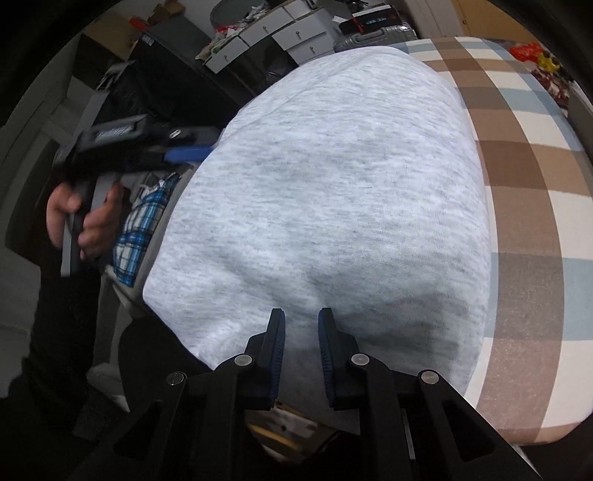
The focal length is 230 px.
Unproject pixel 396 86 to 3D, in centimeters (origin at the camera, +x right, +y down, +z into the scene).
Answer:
(7.2, -13.1, 13.1)

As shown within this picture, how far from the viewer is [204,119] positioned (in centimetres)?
184.0

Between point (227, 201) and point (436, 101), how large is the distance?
0.570 feet

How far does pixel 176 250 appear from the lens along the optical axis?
0.155m

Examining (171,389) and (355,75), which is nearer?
(171,389)

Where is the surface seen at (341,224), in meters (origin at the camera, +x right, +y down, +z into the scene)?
(0.021, -0.017, 0.124)

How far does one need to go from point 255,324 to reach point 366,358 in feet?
0.274

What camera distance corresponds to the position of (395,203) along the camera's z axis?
11.6 cm

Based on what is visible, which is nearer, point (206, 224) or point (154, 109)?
point (206, 224)

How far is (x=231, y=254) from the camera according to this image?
145mm

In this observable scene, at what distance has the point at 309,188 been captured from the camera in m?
0.135

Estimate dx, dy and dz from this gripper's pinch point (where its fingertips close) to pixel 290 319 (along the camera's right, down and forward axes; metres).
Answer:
(-0.009, 0.003, 0.012)

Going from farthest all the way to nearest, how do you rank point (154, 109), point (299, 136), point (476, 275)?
point (154, 109) → point (299, 136) → point (476, 275)

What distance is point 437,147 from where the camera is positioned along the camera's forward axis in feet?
0.370

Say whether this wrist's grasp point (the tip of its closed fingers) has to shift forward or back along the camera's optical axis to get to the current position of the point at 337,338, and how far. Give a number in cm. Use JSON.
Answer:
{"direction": "back", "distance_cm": 2.6}

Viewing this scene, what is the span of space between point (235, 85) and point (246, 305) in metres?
1.994

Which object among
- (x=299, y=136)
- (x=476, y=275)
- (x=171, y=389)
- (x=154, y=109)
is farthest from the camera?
(x=154, y=109)

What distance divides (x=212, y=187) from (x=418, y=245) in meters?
0.139

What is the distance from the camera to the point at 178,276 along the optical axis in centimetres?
15.4

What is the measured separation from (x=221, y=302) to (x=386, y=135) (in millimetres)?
158

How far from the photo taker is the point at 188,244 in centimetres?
15.2

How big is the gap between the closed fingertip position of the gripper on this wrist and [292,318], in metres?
0.014

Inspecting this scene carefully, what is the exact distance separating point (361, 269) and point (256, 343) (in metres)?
0.066

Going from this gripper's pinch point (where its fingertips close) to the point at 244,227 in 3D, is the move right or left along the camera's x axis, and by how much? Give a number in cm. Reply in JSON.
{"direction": "left", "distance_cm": 3.8}

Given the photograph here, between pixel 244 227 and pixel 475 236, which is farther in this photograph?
pixel 244 227

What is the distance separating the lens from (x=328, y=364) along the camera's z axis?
93 millimetres

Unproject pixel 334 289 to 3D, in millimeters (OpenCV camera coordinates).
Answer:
(18, 19, 127)
